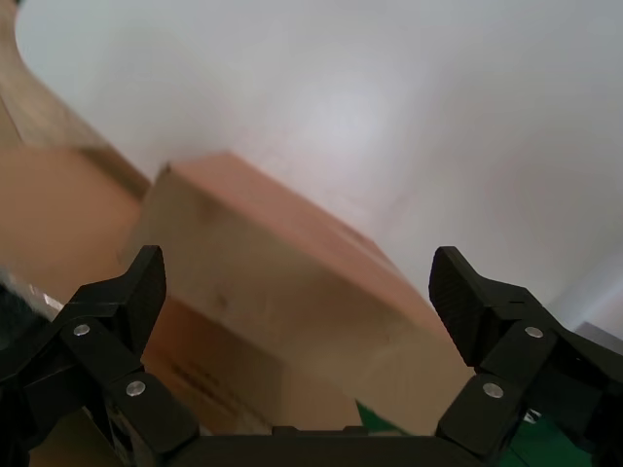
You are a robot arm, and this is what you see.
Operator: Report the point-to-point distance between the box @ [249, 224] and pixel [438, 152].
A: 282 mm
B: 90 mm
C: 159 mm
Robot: A: 282 mm
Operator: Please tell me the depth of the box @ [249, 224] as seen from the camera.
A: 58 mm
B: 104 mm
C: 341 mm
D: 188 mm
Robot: D: 188 mm
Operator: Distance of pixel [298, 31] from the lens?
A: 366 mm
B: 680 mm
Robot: A: 366 mm
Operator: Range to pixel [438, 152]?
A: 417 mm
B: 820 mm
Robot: A: 417 mm
